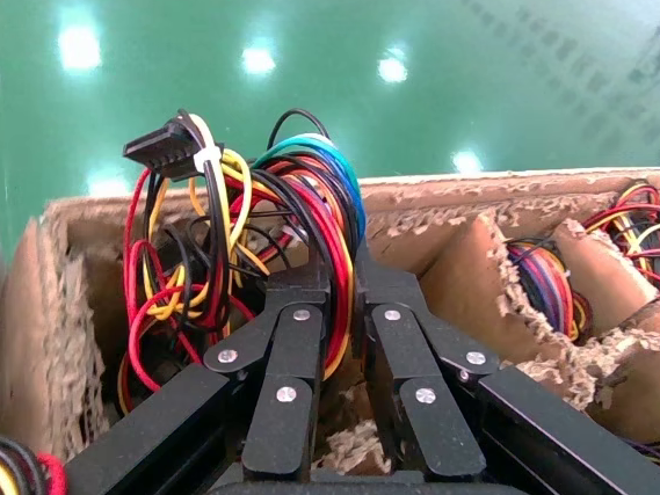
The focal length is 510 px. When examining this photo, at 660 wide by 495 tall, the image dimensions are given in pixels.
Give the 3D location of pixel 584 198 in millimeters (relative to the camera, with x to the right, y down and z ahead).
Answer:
(154, -30, 311)

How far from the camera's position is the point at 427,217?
247mm

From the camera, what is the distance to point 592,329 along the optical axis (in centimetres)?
29.8

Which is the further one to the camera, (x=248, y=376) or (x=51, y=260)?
(x=51, y=260)

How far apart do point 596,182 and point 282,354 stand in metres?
0.274

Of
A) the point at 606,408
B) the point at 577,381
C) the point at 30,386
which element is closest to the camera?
the point at 30,386

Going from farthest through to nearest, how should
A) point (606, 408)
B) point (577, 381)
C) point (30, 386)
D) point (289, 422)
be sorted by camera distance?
point (606, 408) > point (577, 381) > point (30, 386) > point (289, 422)

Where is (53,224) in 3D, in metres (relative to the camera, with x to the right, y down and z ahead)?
(-0.090, -0.008, 0.161)

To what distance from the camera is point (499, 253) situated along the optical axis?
24.4 centimetres

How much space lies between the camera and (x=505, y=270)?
23.9 cm

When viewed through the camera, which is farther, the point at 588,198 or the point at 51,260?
the point at 588,198

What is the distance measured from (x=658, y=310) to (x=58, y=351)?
0.927 feet

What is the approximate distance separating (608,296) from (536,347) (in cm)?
9.6

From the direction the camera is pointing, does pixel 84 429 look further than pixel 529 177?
No

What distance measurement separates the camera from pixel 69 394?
132mm

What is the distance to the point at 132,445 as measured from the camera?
8.1 centimetres

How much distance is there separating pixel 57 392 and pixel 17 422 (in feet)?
0.082

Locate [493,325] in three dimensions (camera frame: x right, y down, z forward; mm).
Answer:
(77, 37, 241)

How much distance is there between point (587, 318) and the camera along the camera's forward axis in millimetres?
298

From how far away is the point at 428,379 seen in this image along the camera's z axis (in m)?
0.099

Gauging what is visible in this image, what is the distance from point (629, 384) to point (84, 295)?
282 mm

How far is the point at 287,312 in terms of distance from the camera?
12.5 centimetres

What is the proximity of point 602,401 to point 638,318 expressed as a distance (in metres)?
0.054
